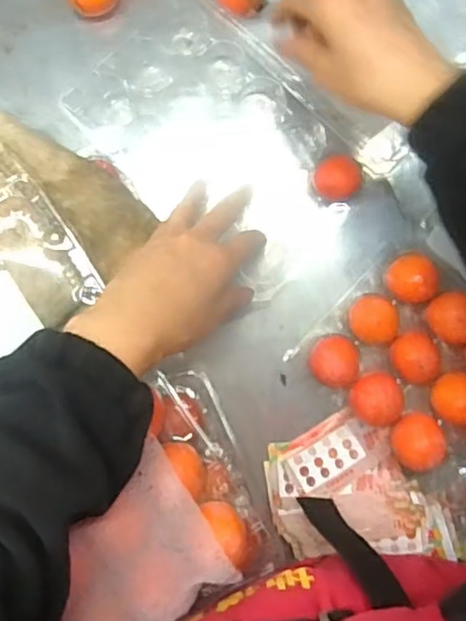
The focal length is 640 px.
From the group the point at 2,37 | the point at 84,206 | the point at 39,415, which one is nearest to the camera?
the point at 39,415

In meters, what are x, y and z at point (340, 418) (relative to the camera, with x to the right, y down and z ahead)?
(0.090, 0.090, 0.550)

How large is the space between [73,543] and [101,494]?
0.228 feet

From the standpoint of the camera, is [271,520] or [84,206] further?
[271,520]

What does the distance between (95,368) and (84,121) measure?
0.25 metres

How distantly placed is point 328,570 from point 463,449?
0.560 ft

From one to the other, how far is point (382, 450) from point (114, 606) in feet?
0.83

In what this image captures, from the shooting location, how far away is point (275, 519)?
547mm

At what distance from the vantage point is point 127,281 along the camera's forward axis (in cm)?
43.3

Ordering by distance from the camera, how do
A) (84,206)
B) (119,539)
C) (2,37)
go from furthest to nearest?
(2,37)
(84,206)
(119,539)

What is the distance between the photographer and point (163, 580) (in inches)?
15.70

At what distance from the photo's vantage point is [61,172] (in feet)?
1.55

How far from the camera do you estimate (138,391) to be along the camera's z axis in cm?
37.0

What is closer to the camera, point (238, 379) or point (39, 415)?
point (39, 415)

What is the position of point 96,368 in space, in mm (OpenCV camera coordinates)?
(-75, 31, 355)

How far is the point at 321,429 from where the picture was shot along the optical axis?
0.55m

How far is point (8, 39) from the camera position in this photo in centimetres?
54.1

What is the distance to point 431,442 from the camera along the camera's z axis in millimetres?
504

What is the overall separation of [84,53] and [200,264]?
25.5 centimetres

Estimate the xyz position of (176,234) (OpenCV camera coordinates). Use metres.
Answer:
(-0.041, -0.056, 0.456)

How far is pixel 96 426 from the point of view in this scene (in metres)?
0.34

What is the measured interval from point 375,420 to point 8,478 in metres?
0.29

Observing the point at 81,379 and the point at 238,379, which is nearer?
the point at 81,379
